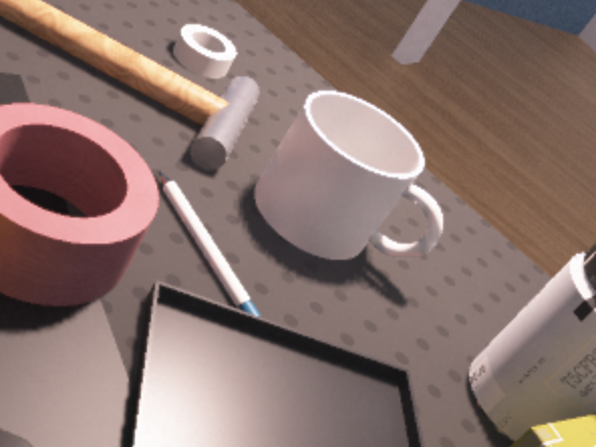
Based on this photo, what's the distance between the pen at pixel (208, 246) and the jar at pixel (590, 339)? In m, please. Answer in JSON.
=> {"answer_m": 0.220}
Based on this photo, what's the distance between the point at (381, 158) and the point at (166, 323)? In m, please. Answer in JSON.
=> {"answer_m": 0.232}
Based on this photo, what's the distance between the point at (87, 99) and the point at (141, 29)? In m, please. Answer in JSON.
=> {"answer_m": 0.141}
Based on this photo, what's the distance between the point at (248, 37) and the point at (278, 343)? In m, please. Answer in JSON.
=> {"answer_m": 0.387}
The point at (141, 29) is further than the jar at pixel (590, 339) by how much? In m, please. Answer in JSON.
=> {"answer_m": 0.218}
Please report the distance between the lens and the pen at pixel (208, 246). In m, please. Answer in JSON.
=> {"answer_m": 0.525}
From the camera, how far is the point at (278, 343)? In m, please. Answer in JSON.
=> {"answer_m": 0.500}
